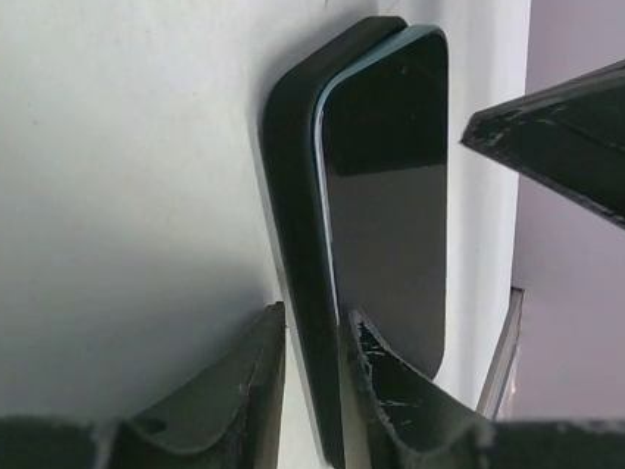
Report the depth value at point (50, 175).
Options: 87 mm | 52 mm
87 mm
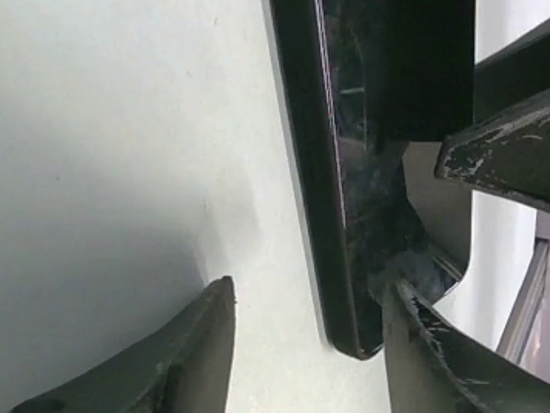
Report the depth value at point (201, 31).
Options: 64 mm | 137 mm | 296 mm
137 mm
